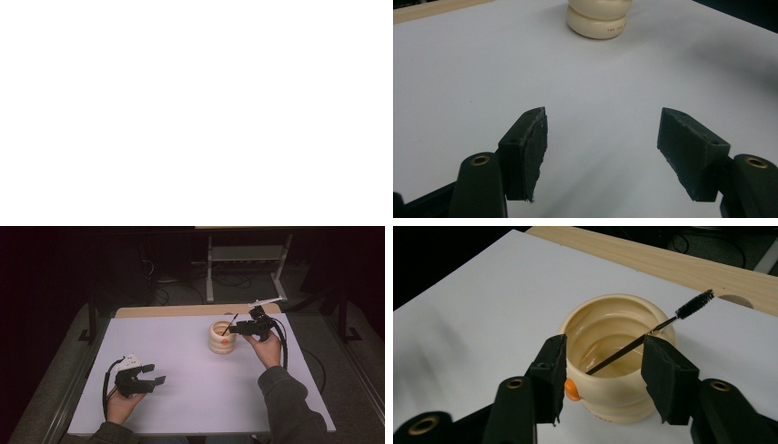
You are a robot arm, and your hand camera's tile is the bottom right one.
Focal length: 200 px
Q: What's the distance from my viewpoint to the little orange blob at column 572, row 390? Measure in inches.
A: 5.8 inches
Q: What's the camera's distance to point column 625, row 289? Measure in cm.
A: 31.3 centimeters
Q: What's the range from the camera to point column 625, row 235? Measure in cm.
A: 128.0 centimeters
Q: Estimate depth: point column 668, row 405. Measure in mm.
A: 73 millimeters
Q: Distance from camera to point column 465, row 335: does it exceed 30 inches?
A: no
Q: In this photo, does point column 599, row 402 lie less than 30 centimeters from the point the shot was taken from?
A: yes
